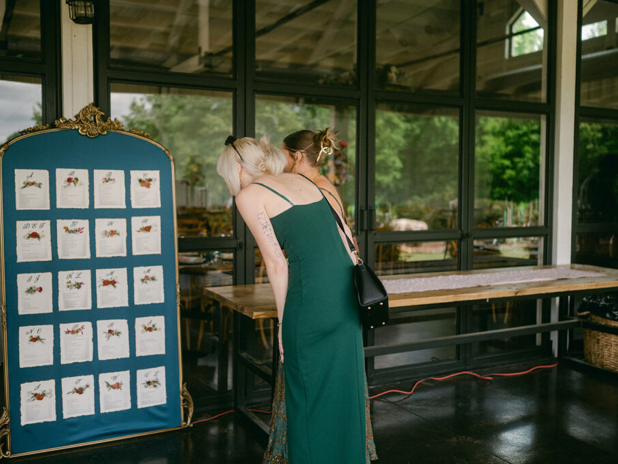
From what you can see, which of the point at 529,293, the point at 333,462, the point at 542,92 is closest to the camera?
the point at 333,462

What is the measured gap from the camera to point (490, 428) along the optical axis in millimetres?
3688

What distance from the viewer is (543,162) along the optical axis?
5.39 m

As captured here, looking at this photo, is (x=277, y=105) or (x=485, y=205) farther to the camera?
(x=277, y=105)

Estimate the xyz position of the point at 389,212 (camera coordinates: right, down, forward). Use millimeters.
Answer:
(1191, -288, 8536)

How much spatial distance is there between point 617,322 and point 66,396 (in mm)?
4297

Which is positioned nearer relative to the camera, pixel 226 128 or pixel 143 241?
pixel 143 241

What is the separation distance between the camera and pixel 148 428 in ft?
11.4

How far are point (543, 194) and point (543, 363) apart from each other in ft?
5.09

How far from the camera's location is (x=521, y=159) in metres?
7.05

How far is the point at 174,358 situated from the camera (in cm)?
358

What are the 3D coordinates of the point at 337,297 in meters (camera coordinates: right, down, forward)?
(0.12, 0.29, 2.50)

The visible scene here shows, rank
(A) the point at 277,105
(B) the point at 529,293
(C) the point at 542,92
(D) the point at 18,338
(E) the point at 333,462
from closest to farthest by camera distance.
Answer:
(E) the point at 333,462 < (D) the point at 18,338 < (B) the point at 529,293 < (C) the point at 542,92 < (A) the point at 277,105

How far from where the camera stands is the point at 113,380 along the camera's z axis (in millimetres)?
3406

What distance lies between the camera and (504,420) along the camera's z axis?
3807 mm

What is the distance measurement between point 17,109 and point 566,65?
4556 millimetres

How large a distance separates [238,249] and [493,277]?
6.43 feet

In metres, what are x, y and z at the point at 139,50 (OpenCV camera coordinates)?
(-1.35, -1.45, 4.59)

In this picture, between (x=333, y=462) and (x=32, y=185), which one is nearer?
(x=333, y=462)

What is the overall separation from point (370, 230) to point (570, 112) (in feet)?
7.73

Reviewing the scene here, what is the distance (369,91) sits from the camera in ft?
14.7

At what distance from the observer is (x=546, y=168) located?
17.5 ft

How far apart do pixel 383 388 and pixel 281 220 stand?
8.06 ft
